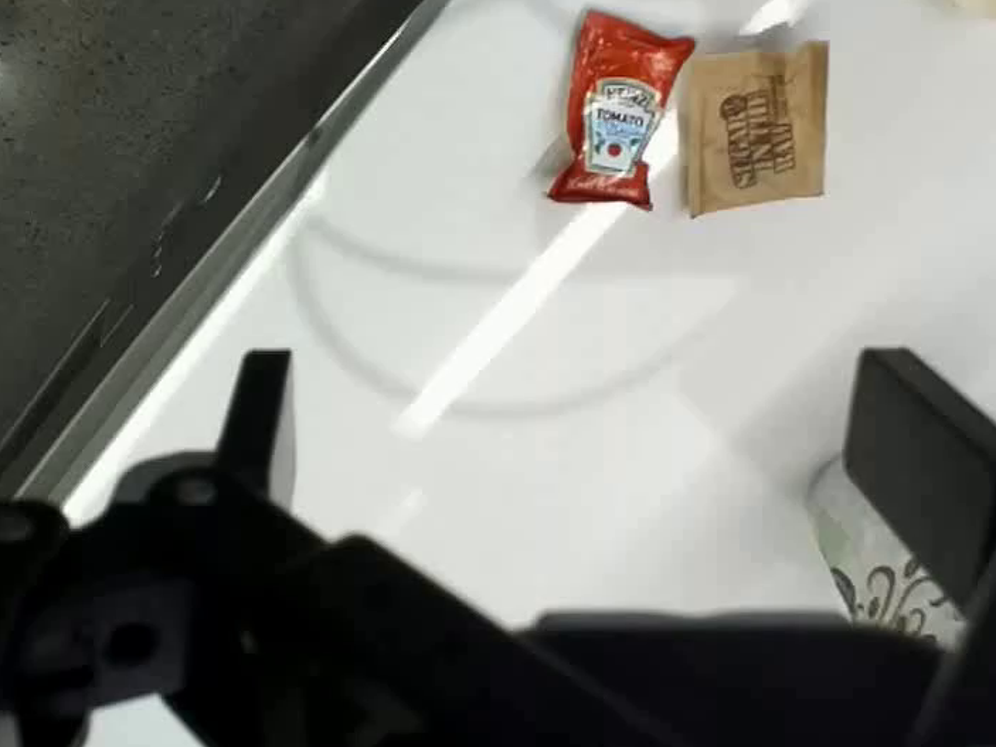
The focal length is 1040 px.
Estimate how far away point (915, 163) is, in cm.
38.2
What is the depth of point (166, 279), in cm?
46.6
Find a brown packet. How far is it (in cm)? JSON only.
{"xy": [751, 94], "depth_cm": 36.0}
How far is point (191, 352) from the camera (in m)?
0.41
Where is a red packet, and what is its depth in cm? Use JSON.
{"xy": [625, 63], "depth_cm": 35.8}
